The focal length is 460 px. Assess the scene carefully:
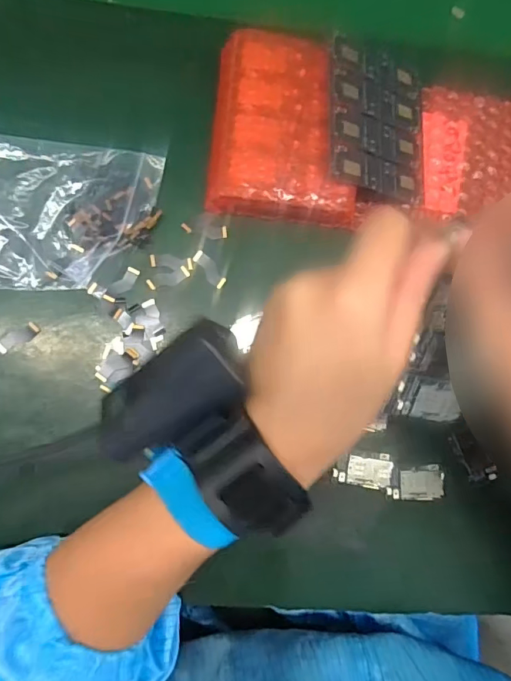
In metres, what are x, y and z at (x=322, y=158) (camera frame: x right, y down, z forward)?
(0.042, -0.115, 0.291)

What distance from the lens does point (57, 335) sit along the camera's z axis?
29.2 centimetres

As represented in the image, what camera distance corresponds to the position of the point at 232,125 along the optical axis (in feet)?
0.95

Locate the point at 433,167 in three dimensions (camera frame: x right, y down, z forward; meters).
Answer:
(0.127, -0.123, 0.328)

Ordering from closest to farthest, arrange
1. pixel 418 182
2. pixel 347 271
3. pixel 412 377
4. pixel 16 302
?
pixel 347 271, pixel 412 377, pixel 16 302, pixel 418 182

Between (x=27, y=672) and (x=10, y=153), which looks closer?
(x=27, y=672)

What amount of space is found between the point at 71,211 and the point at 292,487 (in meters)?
0.22

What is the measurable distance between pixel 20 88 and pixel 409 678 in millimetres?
454

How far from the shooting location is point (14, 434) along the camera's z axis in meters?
0.28

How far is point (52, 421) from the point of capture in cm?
28.7

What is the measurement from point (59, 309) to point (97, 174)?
0.297 feet

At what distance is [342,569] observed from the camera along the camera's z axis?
11.39 inches

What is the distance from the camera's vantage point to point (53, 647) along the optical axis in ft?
0.68

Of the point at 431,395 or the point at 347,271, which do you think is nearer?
the point at 347,271

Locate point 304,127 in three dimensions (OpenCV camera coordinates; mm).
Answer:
(31, -136, 295)

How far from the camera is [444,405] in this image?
0.25 meters

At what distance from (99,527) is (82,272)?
151 millimetres

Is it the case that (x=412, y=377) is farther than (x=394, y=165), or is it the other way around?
(x=394, y=165)

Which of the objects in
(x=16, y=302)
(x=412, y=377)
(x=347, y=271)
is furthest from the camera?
(x=16, y=302)

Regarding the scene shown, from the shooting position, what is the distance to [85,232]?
29.5 cm

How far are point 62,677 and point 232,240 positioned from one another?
0.819 ft

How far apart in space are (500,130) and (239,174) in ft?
0.66

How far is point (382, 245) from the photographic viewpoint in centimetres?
18.6
